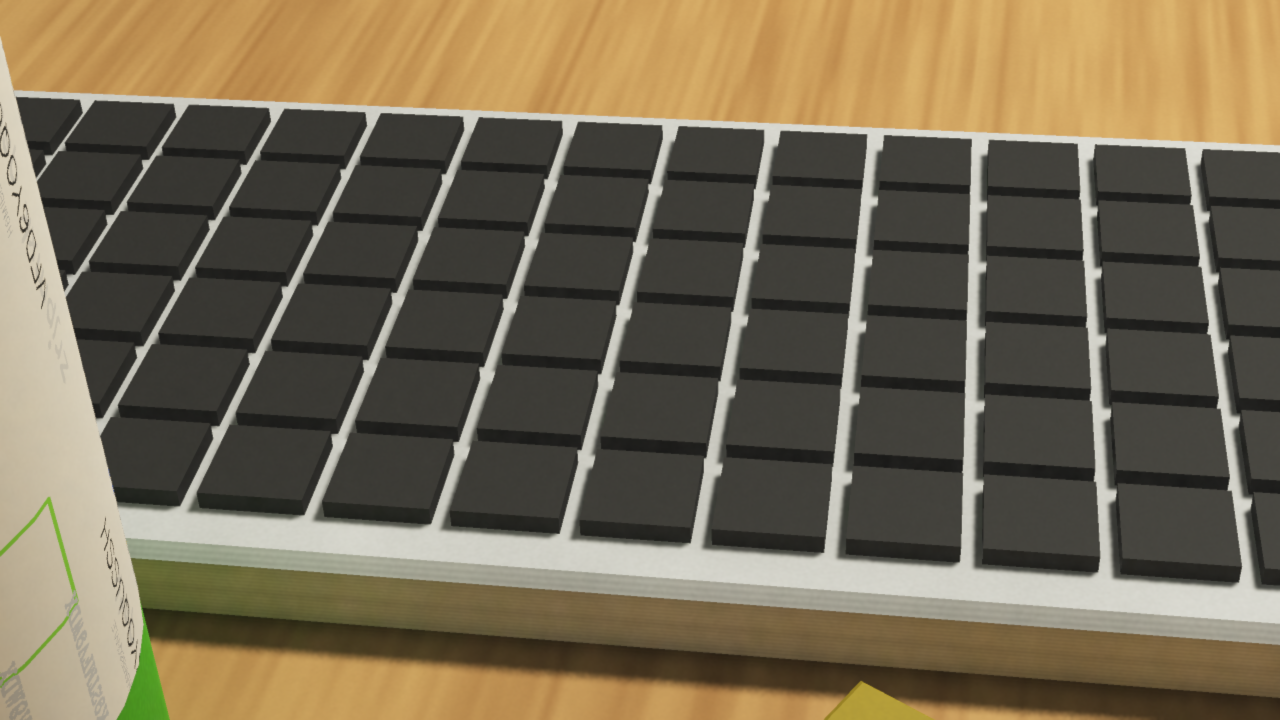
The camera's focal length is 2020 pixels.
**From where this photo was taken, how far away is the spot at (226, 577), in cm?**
29.2

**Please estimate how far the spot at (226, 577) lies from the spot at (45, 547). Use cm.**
8.5

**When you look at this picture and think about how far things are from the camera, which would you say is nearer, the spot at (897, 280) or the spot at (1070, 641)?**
spot at (1070, 641)

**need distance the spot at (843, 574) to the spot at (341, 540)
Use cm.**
7.2

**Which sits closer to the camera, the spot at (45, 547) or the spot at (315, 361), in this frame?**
spot at (45, 547)

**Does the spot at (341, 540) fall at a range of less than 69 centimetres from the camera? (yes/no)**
yes

